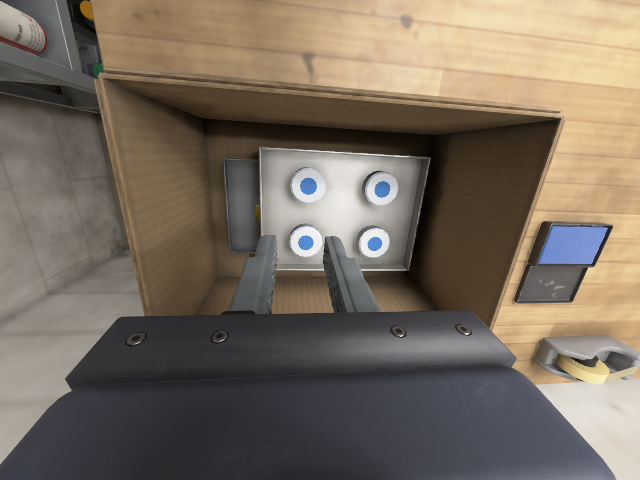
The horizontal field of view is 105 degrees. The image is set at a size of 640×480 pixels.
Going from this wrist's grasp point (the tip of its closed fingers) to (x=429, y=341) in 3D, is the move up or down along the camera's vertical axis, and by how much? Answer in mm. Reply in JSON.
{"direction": "down", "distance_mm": 23}

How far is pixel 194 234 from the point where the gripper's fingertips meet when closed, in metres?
0.15

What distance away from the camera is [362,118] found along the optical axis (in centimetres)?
21.1

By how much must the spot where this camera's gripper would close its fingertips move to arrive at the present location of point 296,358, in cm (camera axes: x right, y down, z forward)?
(0.7, 2.4, -10.2)

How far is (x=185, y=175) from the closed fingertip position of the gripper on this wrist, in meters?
0.15

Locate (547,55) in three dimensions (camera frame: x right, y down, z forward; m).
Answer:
(0.280, -0.227, 0.300)

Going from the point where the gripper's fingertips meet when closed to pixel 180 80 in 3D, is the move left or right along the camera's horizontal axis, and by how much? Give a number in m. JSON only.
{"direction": "left", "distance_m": 0.065}

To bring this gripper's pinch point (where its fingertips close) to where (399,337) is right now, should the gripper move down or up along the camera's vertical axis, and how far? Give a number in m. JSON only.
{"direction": "down", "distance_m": 0.022}

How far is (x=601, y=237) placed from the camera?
0.38 meters

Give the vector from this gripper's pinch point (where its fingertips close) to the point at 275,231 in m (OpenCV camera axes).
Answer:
(-0.044, -0.017, 0.152)

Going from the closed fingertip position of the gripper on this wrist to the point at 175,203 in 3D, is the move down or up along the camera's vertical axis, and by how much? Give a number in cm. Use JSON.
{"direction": "up", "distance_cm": 3.8}

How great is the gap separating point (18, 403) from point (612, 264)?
1129 millimetres

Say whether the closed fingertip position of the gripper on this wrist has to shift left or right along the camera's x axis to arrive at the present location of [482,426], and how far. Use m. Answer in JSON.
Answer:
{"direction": "right", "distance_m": 0.046}

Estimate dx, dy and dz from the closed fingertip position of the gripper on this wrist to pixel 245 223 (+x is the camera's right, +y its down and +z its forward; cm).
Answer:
(-8.4, -2.8, 15.7)

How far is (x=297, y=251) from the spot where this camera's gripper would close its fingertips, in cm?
14.6

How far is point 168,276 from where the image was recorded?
0.20 meters

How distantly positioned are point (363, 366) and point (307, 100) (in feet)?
0.50

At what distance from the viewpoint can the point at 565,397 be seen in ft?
1.82

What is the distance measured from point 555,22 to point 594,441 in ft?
2.34

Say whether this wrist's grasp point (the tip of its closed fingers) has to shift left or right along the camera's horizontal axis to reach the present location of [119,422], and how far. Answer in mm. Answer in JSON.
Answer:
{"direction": "left", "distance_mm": 24}
